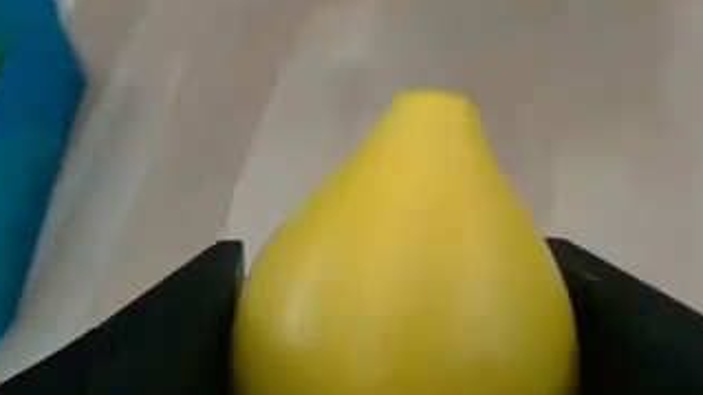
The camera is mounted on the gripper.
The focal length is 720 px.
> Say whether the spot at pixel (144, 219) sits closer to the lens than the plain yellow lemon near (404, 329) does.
No
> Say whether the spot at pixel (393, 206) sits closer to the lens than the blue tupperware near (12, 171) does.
Yes
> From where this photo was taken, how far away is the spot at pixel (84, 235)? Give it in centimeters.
Close to 32.8 cm.
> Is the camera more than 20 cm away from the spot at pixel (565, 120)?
Yes
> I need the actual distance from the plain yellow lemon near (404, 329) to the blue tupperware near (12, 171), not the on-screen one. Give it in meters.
The distance is about 0.276 m.
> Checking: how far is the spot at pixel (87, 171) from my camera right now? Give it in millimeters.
Roughly 348 mm from the viewpoint.
